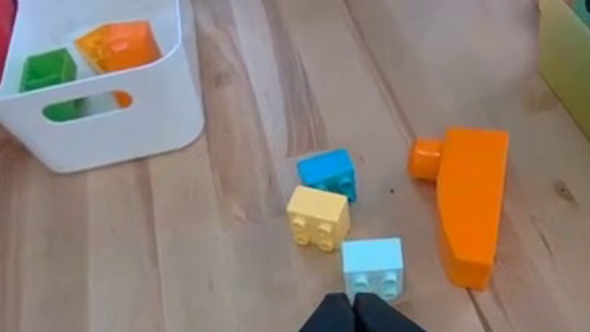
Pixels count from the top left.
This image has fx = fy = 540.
Q1. Drag the orange block seen at (460,161) horizontally toward the nearest side edge of the frame. Which of its sides is at the front, left or right?
A1. Right.

Q2. In a horizontally mirrored copy of this shot, the yellow block seen at (318,209) sits on which side of the orange block seen at (460,161), left or right?
A2. Right.

